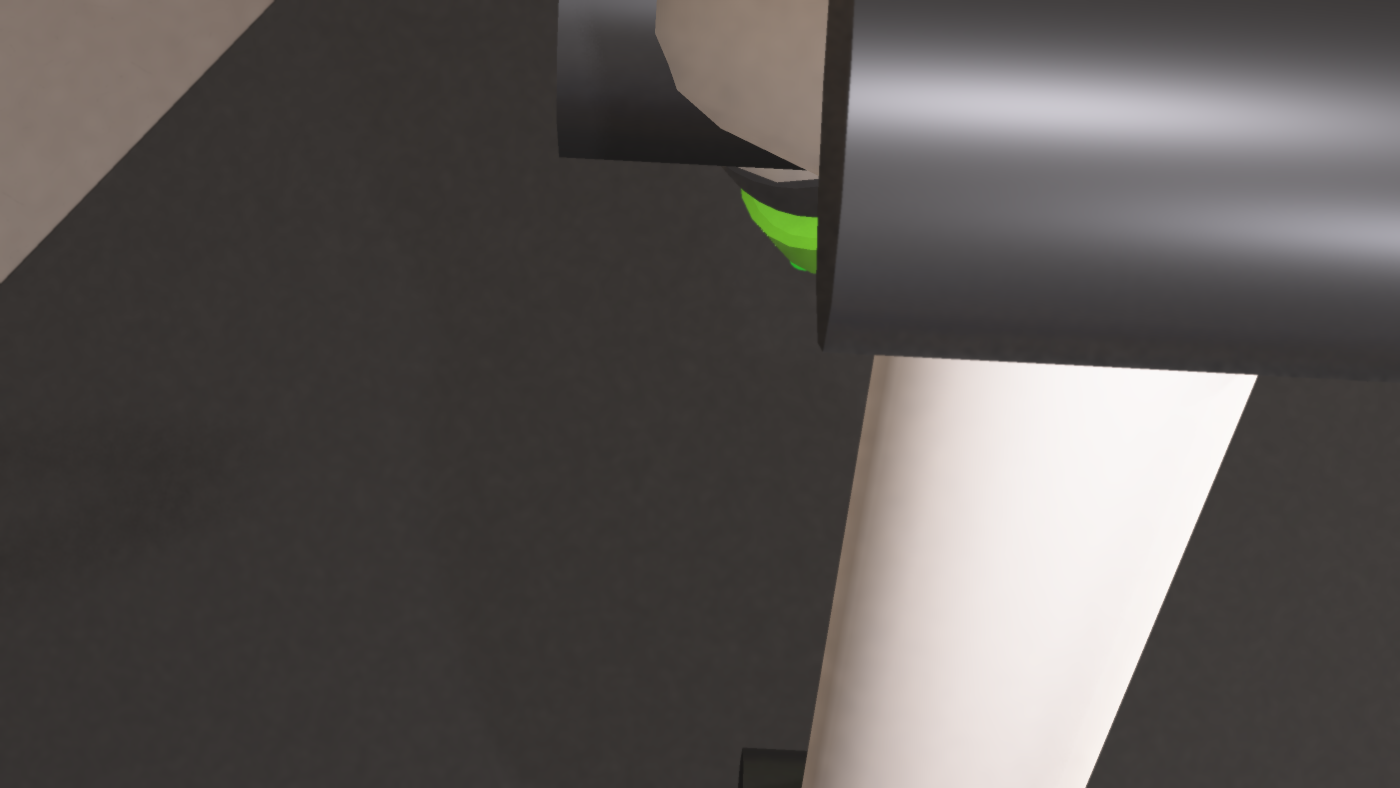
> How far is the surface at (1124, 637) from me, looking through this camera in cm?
About 55.2 centimeters.
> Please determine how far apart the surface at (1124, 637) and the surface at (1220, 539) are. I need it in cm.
About 54.0 centimeters.
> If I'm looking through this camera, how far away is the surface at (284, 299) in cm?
About 112.9 centimeters.
